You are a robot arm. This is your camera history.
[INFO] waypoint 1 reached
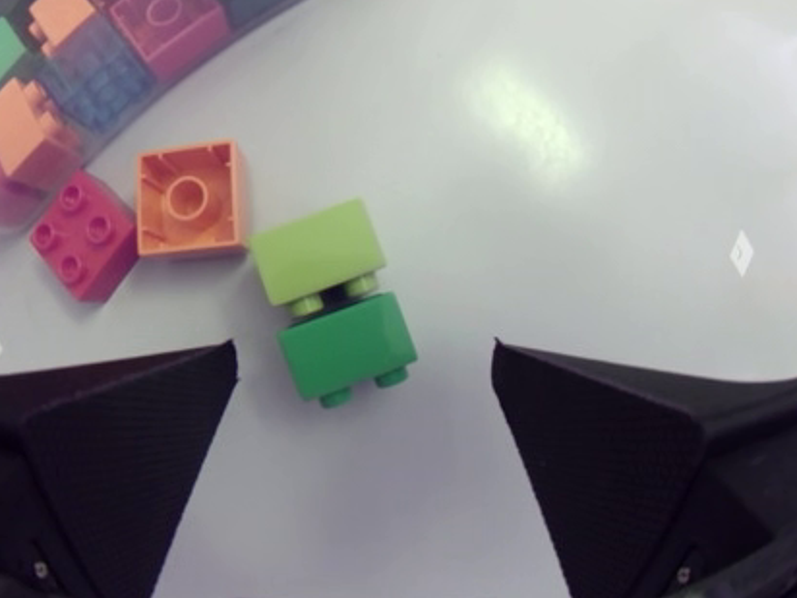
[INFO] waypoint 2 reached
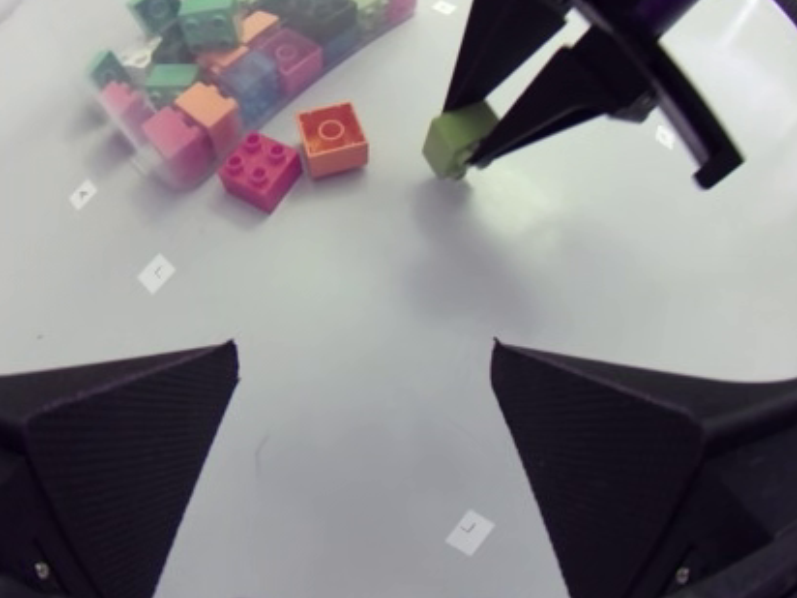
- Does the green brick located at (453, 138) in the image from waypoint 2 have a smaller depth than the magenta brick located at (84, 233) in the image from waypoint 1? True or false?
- False
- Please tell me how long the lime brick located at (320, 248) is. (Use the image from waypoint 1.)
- 3.1 cm
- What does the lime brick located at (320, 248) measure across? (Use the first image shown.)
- 1.9 cm
